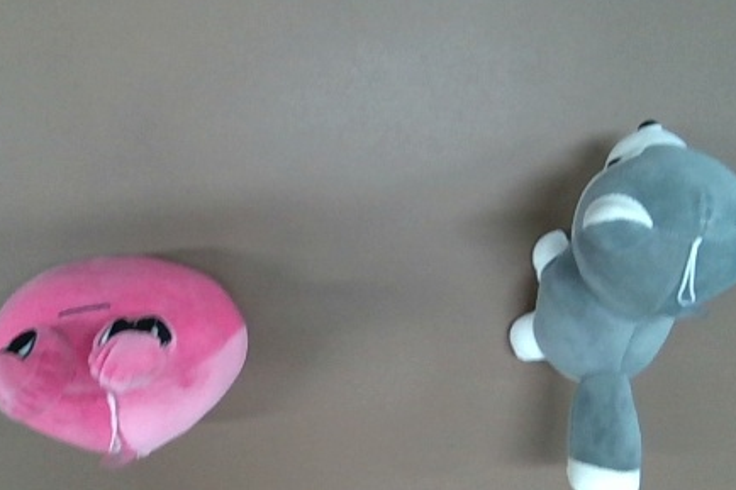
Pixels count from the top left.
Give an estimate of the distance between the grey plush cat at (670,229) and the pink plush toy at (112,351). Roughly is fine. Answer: 34 centimeters
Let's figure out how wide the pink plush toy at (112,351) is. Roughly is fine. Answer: 16 centimeters
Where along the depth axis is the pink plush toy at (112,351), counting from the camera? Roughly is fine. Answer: 38 centimeters
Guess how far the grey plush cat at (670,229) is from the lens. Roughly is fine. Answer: 40 centimeters
